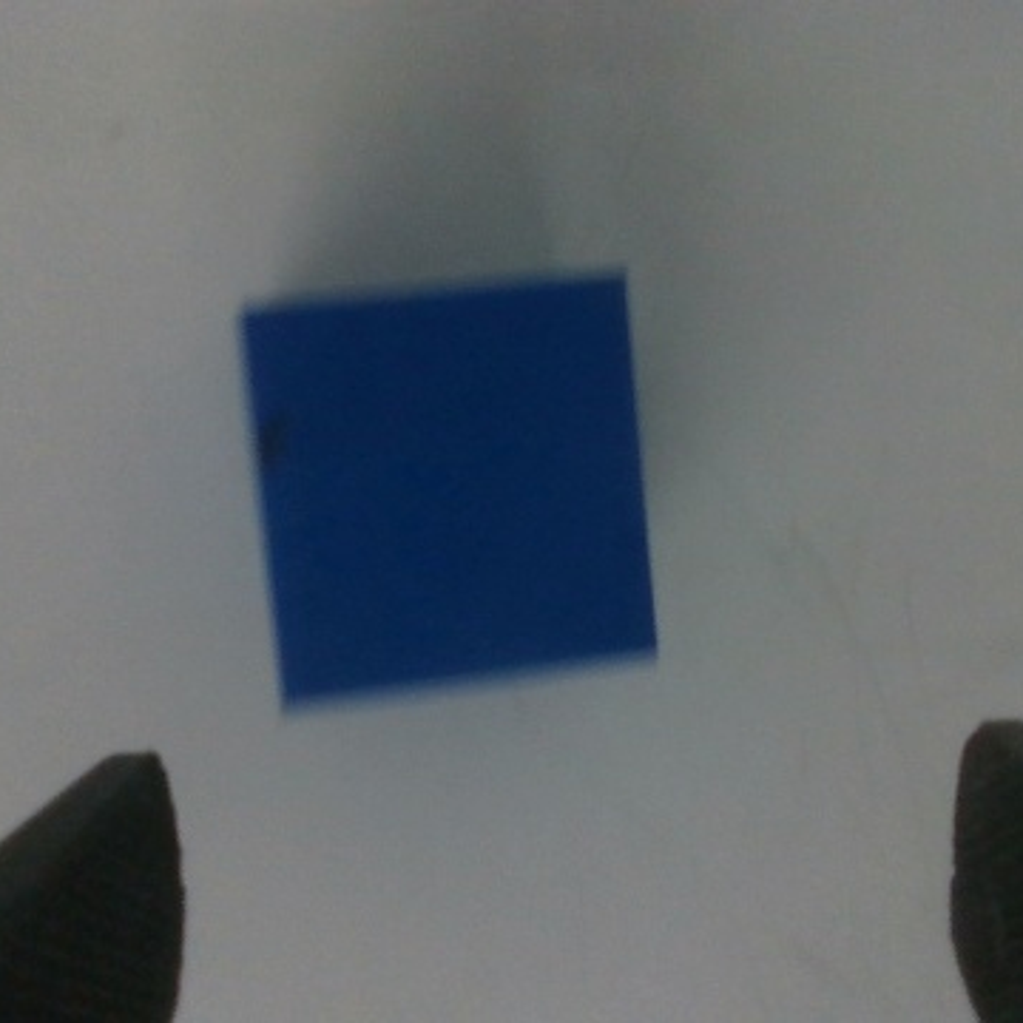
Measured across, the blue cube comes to 4.9cm.
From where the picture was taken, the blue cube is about 16.3cm away.
